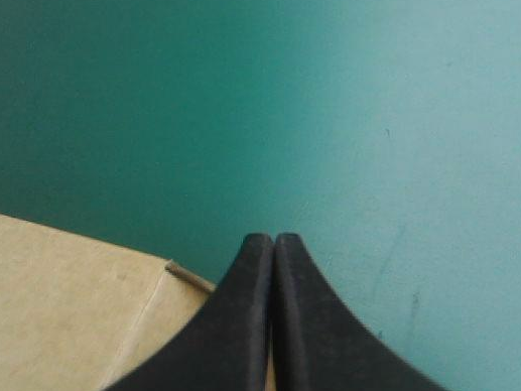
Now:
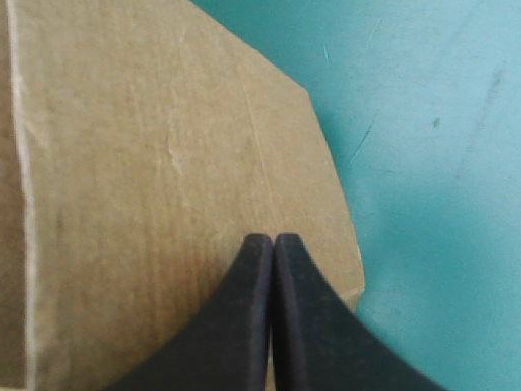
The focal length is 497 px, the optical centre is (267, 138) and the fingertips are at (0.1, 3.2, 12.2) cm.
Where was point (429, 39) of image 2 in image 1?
[365, 271]
